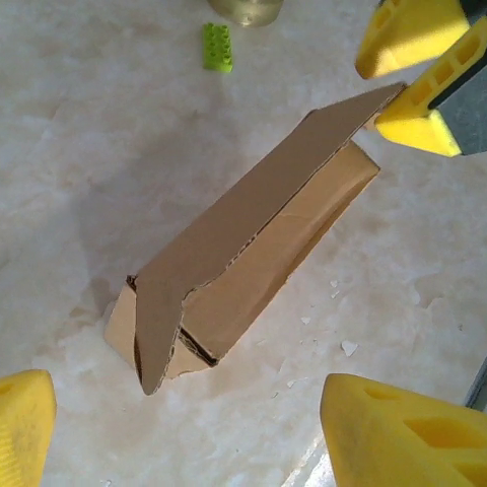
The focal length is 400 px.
Operator: For a robot that picked up the small lime green brick at (x=217, y=53), which way would it carry it to reach the box at (x=300, y=183), left or right in the frame?
Robot: right
Operator: Compared with the small lime green brick at (x=217, y=53), is the box at (x=300, y=183) closer to the camera or farther from it?
Robot: closer
Operator: Going by the picture alone, is the box at (x=300, y=183) up or down from the small lime green brick at (x=217, y=53)? One word.
Robot: down
